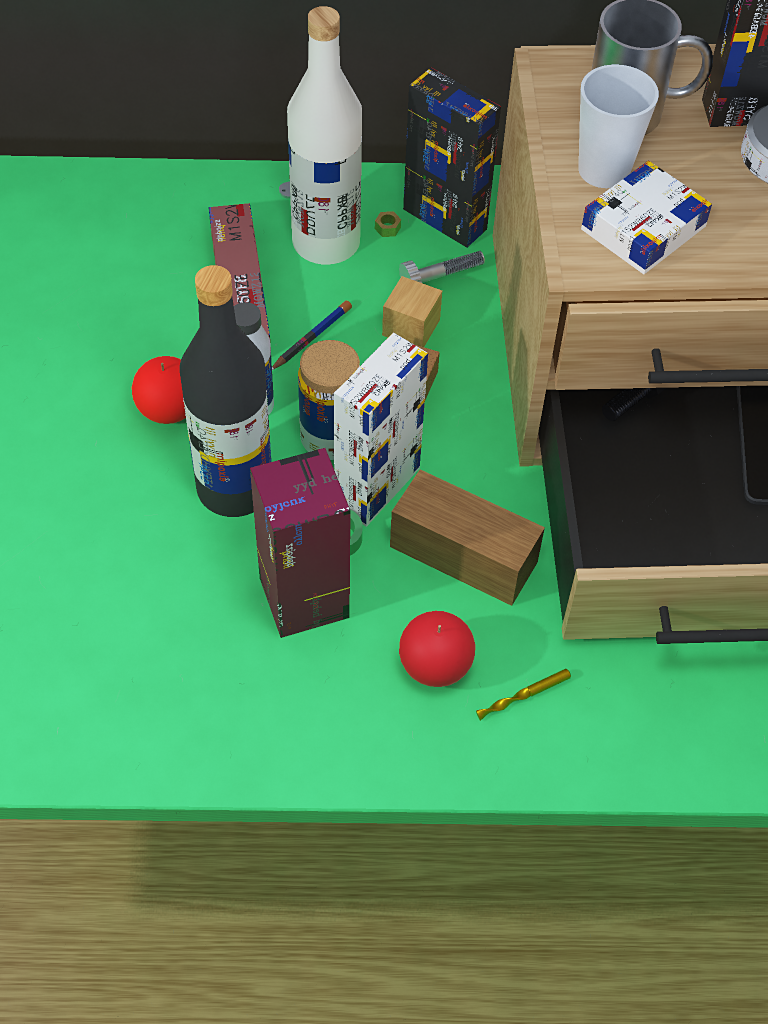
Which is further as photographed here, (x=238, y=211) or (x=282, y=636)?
(x=238, y=211)

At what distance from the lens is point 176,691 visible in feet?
4.487

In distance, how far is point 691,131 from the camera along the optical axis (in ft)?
4.638

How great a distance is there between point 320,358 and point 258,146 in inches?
25.63

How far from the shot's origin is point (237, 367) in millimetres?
1306

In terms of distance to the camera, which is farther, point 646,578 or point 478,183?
point 478,183

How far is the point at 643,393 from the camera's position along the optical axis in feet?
5.006

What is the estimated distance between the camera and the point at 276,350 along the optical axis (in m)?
1.591

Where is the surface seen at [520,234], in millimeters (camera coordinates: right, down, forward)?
(133, -270, 1466)

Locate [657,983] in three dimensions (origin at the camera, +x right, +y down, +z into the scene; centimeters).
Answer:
(36.8, 63.4, 202.2)

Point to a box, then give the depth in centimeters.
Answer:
(302, 541), 127.5 centimeters

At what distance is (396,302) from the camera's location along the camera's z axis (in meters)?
1.570

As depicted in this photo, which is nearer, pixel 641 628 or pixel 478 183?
pixel 641 628

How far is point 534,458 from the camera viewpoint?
1506 millimetres

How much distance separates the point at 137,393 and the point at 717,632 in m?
0.608

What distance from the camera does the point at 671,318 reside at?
1317 millimetres

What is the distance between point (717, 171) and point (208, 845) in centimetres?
120.4

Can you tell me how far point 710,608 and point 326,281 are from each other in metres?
0.572
